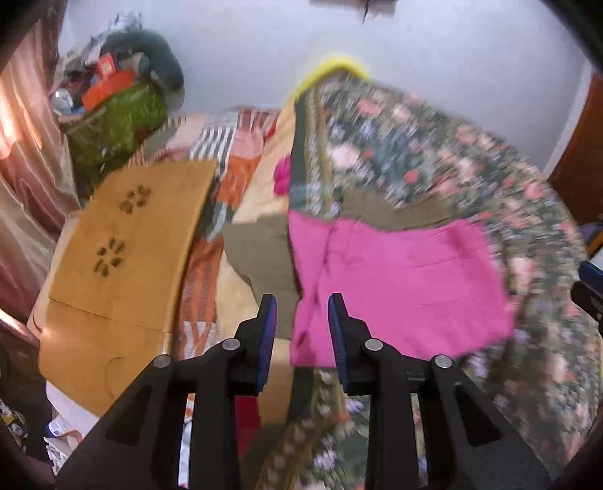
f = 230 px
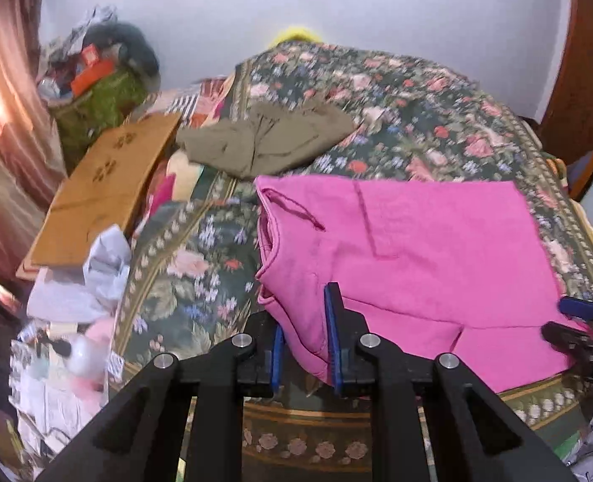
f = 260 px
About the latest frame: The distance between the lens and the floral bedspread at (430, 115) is 37.1 centimetres.
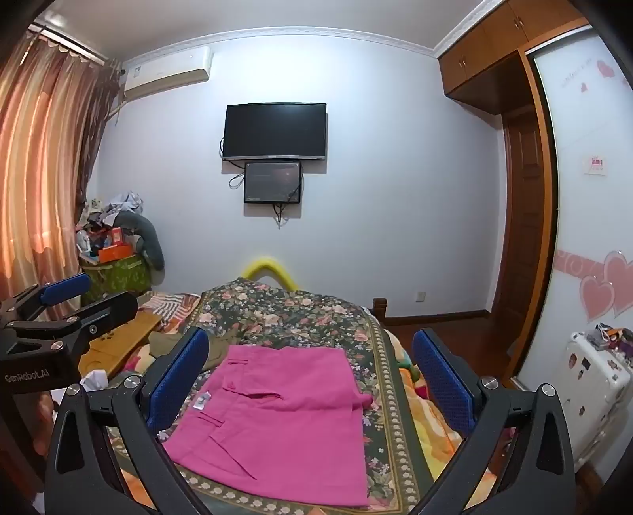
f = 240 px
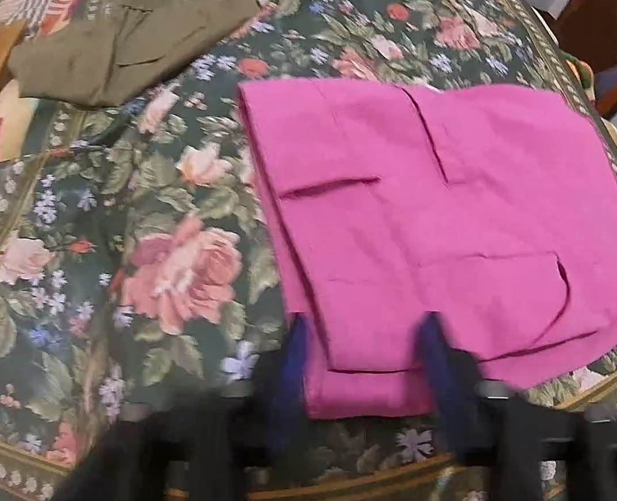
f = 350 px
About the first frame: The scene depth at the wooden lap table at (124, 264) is 28.3 centimetres.
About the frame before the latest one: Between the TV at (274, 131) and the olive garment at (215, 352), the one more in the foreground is the olive garment.
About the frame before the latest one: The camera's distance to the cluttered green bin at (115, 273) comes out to 127.3 centimetres.
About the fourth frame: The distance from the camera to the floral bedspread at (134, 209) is 17.7 centimetres.
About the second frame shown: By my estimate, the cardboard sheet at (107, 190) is 44.9 centimetres from the camera.
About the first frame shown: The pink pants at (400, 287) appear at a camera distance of 22.0 centimetres.
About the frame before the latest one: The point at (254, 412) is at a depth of 39.5 centimetres.
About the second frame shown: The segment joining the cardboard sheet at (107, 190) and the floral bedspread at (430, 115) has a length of 67.0 centimetres.
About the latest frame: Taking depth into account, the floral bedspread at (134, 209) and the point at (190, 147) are 5.3 centimetres apart.
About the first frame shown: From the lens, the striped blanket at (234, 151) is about 54.5 centimetres away.
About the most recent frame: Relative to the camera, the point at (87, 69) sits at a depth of 31.1 centimetres.
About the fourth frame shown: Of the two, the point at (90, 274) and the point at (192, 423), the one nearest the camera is the point at (192, 423).
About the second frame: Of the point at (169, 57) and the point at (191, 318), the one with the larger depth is the point at (169, 57).
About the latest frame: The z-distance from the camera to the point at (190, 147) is 20.2 centimetres.
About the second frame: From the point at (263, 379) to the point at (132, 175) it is 56.8 centimetres.
